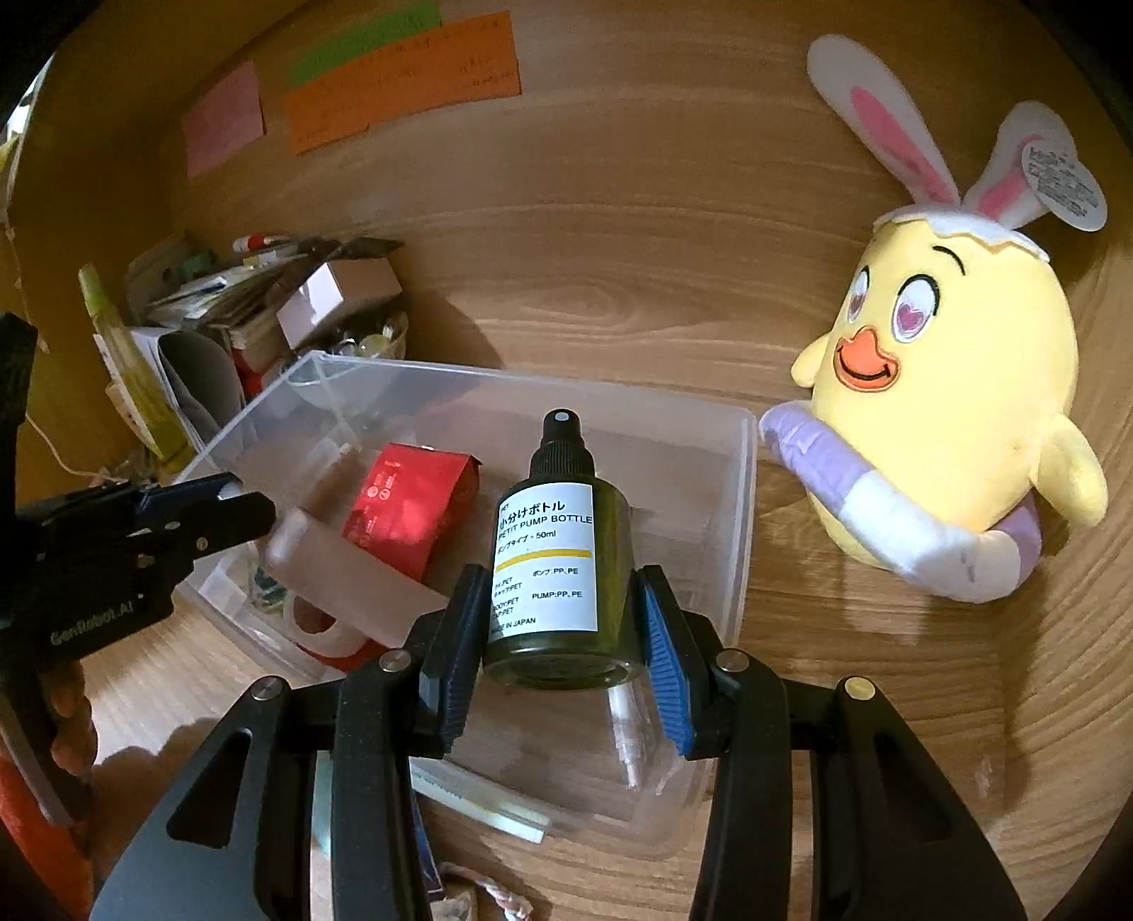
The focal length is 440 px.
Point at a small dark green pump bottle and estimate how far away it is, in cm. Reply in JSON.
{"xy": [564, 625], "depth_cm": 8.9}
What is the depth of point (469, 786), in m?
0.124
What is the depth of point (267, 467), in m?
0.218
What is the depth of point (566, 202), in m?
0.238
